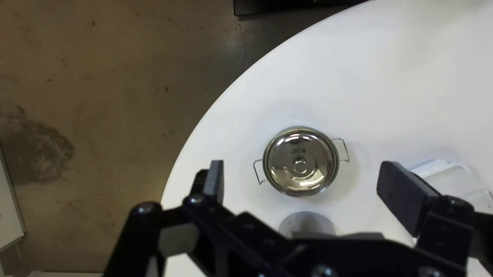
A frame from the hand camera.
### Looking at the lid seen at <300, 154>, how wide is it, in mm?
approx. 92 mm

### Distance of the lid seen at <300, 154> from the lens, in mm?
approx. 343 mm

